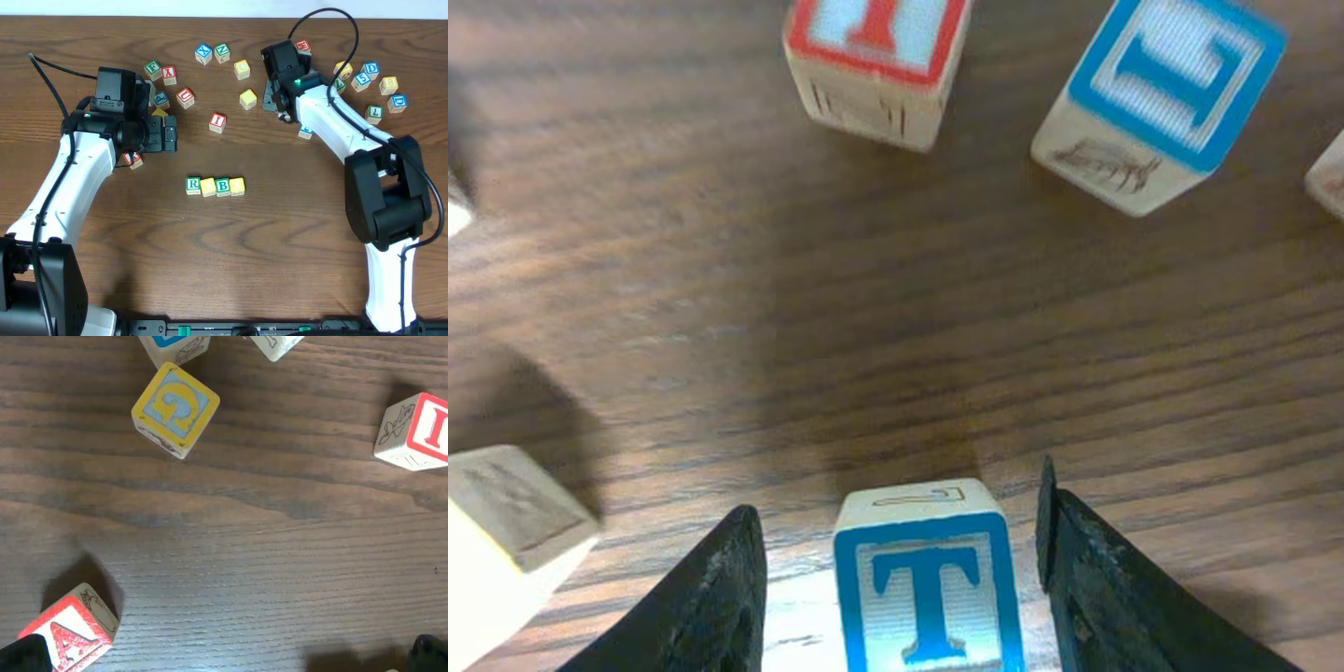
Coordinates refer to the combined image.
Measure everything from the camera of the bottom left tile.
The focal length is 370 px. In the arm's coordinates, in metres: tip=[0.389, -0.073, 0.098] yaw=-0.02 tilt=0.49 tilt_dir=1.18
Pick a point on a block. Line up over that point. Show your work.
Block: pixel (70, 634)
Spot straight below the gripper: (187, 587)
Gap right in the picture ≈ -0.054 m
Gap up in the picture ≈ -0.014 m
Picture right, in the arm's axes = (cos(yaw), sin(yaw)) = (cos(-0.02), sin(-0.02)) = (1.000, -0.020)
Picture up, in the arm's axes = (-sin(yaw), cos(yaw)) = (0.020, 1.000)
Move = gap right × picture right + gap up × picture up = -0.054 × (1.000, -0.020) + (-0.014) × (0.020, 1.000) = (-0.054, -0.013) m
Goal = tip + move = (0.389, -0.073) + (-0.054, -0.013) = (0.335, -0.086) m
Distance to move = √((-0.054)² + (-0.013)²) = 0.056 m
Already lined up (within 0.02 m)? 0.056 ≥ 0.02, so no
